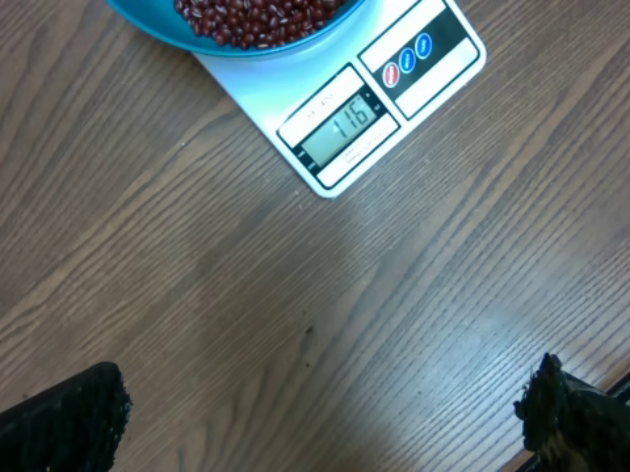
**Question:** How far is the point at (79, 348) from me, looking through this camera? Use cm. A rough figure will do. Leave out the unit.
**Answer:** 33

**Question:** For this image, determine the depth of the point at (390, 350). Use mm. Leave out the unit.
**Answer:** 324

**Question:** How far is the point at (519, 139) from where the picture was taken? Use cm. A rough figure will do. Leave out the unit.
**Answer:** 30

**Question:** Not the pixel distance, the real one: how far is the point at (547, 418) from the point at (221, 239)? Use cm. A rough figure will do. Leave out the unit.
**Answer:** 26

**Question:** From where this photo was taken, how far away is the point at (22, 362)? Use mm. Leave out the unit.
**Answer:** 328

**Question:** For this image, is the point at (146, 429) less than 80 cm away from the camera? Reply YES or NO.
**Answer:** YES

